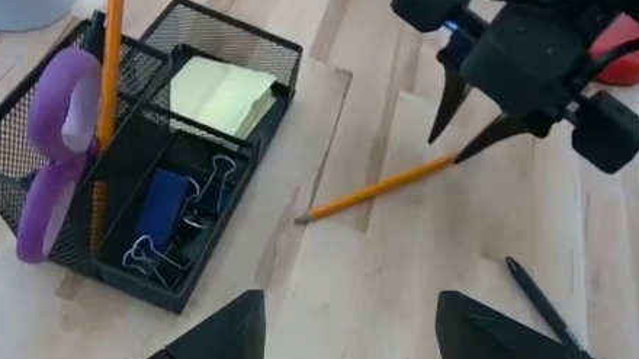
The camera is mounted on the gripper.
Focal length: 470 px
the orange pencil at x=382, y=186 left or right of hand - Right.
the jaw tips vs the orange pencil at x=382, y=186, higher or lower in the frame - Lower.
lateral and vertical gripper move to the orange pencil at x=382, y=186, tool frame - 0.044 m right, then 0.036 m down.
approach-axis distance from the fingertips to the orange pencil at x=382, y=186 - 0.251 m.
